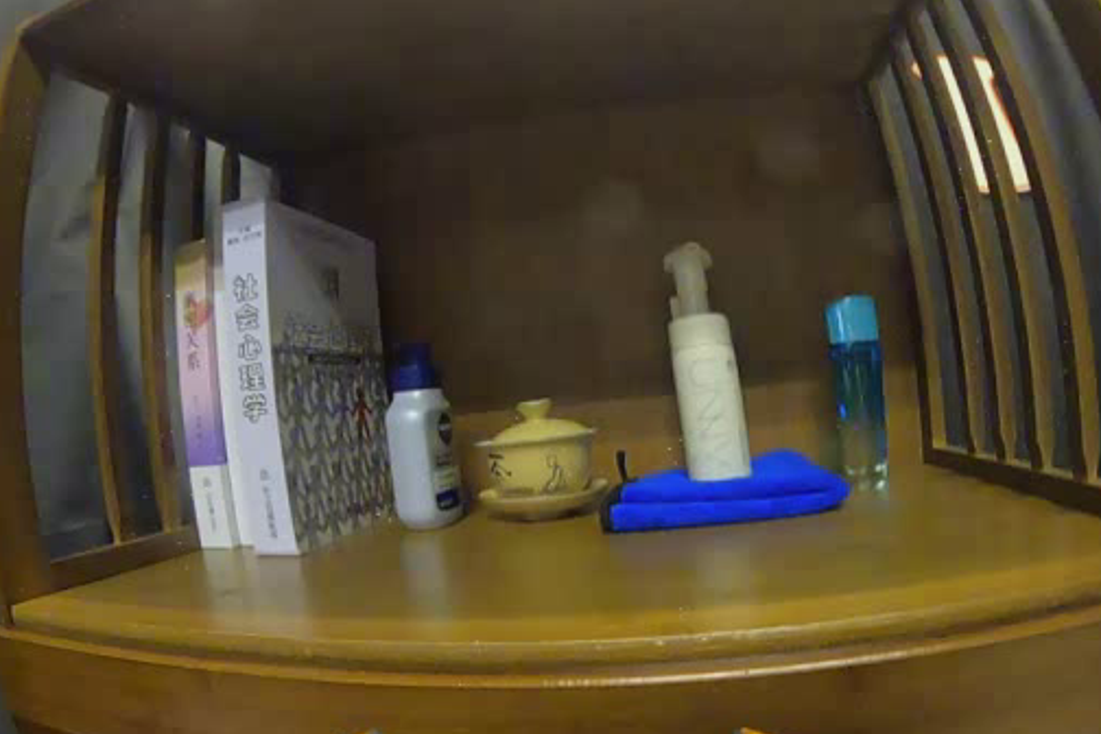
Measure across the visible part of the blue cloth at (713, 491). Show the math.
Actual size ~ 13.5 cm
Endpoints: (610, 505), (840, 476)
Size in pixels = sqrt((840 - 610)**2 + (505 - 476)**2) = 232 px
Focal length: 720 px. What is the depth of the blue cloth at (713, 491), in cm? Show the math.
Distance from the camera = focal length * actual size / size in pixels = 720 * 13.5 / 232 = 41.9 cm
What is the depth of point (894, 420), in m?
0.538
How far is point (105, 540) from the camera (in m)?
0.370
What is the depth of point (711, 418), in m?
0.475
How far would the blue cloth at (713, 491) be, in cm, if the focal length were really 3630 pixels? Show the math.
Distance from the camera = focal length * actual size / size in pixels = 3630 * 13.5 / 232 = 211.2 cm
